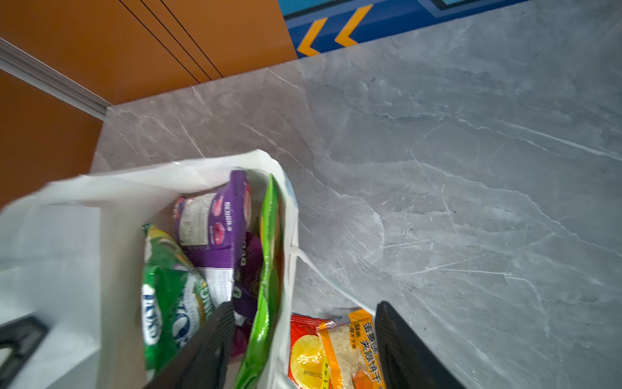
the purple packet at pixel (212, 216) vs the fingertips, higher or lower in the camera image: higher
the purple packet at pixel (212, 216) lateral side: left
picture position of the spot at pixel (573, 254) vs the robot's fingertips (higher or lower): higher
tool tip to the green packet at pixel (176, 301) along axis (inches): 2
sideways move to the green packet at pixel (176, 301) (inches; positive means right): -4
